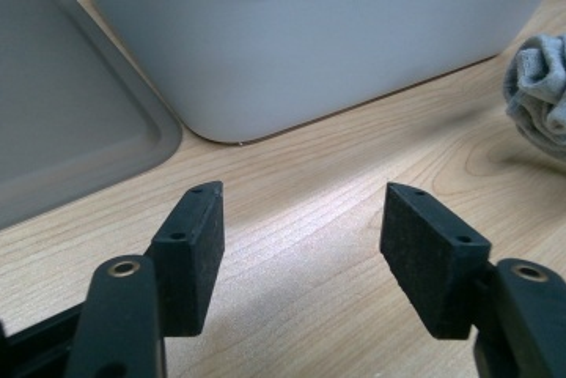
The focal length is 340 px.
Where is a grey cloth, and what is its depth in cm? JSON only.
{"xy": [554, 81], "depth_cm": 15.5}
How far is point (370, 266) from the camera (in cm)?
14.0
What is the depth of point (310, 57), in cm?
15.7
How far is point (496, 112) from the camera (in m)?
0.230
